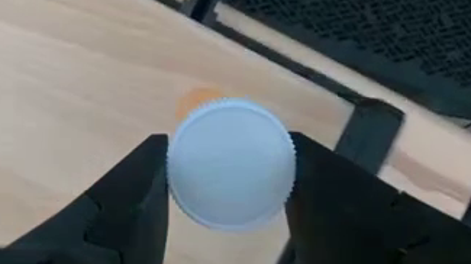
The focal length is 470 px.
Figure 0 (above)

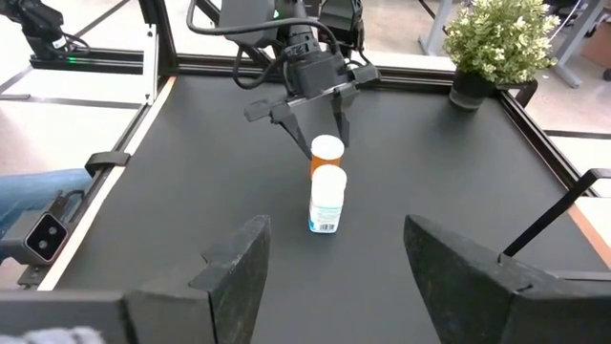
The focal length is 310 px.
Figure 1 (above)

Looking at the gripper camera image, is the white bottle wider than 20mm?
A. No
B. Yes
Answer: B. Yes
